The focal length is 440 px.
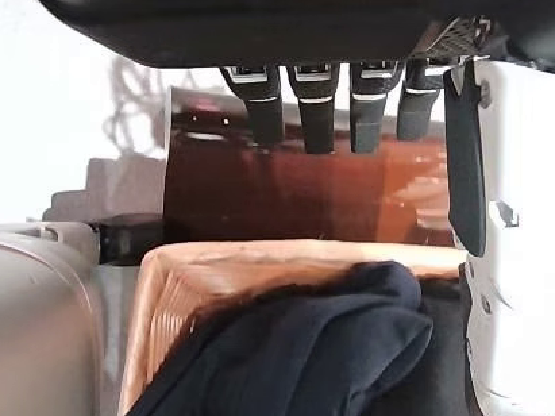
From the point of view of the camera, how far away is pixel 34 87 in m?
0.477

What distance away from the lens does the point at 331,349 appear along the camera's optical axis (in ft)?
0.676

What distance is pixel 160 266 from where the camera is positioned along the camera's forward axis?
0.717ft

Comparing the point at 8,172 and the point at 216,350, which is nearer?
the point at 216,350

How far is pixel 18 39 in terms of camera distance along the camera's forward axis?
1.555ft

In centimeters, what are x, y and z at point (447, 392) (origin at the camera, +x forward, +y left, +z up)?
(20.3, -8.2, -8.9)

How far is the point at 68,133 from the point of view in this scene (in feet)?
1.586

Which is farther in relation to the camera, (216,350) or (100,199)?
(100,199)

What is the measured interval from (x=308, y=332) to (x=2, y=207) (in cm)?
40.3

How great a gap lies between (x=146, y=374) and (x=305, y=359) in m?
0.082

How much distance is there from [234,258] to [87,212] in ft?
1.043

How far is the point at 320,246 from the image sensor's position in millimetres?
230

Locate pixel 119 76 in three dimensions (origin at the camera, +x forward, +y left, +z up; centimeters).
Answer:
(48.8, 16.8, 14.3)

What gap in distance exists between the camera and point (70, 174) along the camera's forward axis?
1.596ft

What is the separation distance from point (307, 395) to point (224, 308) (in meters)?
0.082

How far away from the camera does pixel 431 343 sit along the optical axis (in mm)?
208

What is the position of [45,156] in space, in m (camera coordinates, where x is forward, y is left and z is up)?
(0.482, 0.236, 0.055)

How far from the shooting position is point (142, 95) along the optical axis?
49.2 cm

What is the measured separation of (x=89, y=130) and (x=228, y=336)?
1.090 ft

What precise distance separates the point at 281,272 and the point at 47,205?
342 mm
